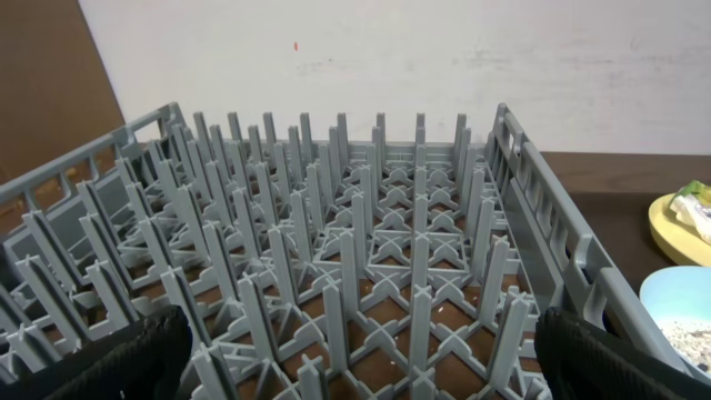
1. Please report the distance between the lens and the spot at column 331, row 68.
22.3 inches.
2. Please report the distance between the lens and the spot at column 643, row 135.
21.6 inches.
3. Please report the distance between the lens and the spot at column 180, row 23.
22.1 inches.
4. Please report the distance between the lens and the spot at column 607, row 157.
21.9 inches.
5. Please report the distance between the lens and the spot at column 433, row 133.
23.4 inches.
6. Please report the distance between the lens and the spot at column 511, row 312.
7.9 inches.
